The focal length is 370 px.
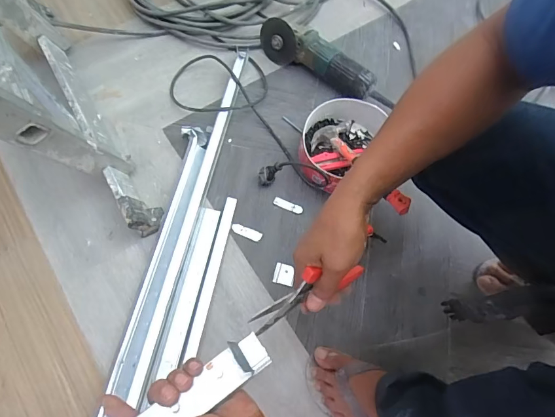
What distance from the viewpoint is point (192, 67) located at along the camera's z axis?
2.661 feet

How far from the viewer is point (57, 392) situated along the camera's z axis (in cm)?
58.0

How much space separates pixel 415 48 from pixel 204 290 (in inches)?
29.18

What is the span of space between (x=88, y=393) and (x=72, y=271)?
208 mm

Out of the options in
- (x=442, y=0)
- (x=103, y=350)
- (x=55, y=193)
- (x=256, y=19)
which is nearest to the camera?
(x=103, y=350)

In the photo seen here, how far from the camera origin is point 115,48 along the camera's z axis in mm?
806

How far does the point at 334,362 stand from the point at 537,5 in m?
0.522

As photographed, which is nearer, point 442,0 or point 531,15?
point 531,15

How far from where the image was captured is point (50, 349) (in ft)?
1.972

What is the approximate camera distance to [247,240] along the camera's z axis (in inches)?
27.38

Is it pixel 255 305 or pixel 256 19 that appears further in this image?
pixel 256 19

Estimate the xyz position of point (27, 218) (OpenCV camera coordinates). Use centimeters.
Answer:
(-47.0, 1.9, 67.3)

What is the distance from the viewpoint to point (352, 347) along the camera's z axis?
63.9 cm

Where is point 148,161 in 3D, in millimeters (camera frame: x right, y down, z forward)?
(-259, -94, 732)

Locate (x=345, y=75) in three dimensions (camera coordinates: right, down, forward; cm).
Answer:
(13.9, -27.4, 77.1)

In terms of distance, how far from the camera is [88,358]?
60.2 centimetres

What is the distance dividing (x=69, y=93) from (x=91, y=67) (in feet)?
0.429

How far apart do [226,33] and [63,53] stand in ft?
1.153

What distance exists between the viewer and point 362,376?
23.06 inches

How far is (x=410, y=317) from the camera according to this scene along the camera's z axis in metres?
0.665

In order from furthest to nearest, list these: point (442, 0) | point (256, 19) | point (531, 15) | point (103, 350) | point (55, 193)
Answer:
point (442, 0) > point (256, 19) > point (55, 193) > point (103, 350) > point (531, 15)

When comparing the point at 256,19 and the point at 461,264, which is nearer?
the point at 461,264

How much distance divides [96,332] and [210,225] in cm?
26.6
